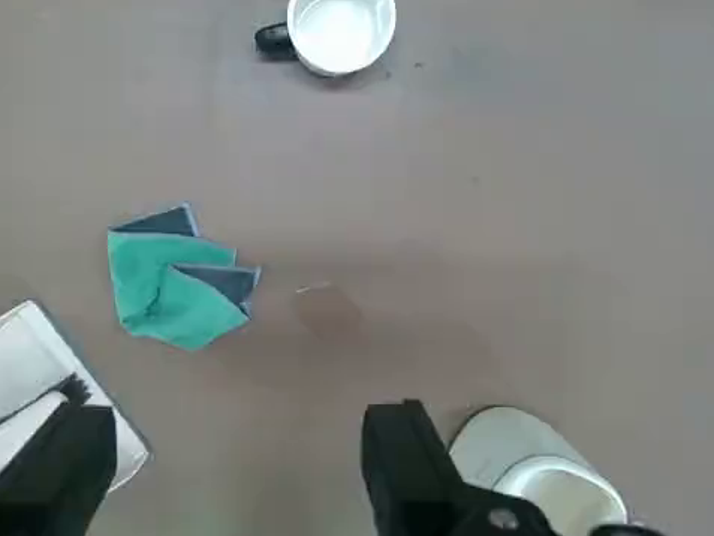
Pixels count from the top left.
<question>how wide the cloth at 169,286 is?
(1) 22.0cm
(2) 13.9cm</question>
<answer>(2)</answer>
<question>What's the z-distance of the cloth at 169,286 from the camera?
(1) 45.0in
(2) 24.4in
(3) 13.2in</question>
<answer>(2)</answer>
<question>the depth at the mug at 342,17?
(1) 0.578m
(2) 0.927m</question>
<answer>(1)</answer>
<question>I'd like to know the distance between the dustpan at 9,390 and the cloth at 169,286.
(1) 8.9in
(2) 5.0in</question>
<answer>(1)</answer>
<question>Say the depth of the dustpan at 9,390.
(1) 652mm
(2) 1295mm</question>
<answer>(1)</answer>
